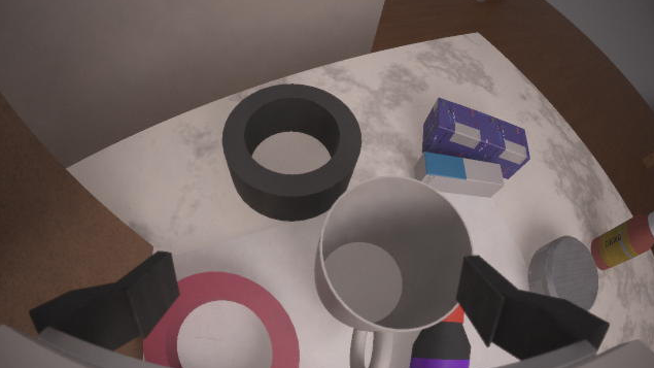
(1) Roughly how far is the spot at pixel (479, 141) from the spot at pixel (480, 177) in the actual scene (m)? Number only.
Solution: 0.035
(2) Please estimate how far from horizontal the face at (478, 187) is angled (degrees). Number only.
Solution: 89
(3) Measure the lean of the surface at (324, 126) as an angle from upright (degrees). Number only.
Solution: 0
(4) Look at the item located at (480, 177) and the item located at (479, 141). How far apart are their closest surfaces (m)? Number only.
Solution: 0.008
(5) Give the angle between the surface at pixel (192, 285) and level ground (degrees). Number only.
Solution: 0
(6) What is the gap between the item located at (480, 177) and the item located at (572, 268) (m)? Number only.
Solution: 0.077
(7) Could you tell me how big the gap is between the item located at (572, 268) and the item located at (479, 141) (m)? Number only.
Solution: 0.085
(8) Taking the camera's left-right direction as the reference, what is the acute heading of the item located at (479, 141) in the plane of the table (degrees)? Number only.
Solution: 14
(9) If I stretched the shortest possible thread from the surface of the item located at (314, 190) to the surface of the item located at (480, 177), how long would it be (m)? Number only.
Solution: 0.062
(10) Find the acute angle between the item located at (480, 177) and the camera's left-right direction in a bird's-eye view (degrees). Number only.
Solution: 4
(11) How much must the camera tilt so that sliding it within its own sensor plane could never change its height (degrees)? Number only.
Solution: 29
